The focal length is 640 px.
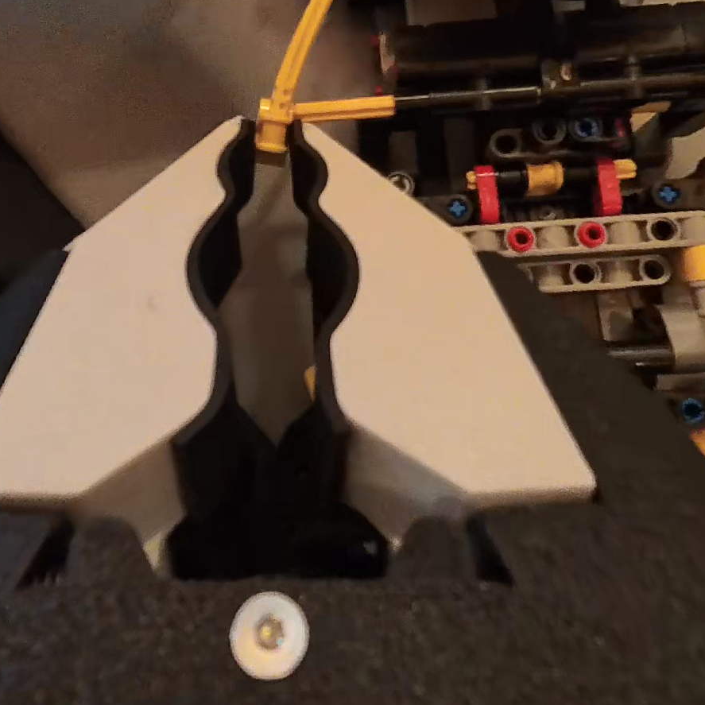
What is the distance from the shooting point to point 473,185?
0.15m

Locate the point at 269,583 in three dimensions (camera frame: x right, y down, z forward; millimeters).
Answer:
(-7, 18, 59)

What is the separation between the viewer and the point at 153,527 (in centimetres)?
7.6

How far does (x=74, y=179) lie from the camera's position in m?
0.18

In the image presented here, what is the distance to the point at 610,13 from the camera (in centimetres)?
13.8

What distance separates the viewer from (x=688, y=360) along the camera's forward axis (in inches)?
6.07

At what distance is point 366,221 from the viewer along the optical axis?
3.94 inches

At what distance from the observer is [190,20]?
0.593 feet

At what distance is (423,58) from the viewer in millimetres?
135

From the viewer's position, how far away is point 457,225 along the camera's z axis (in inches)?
6.03
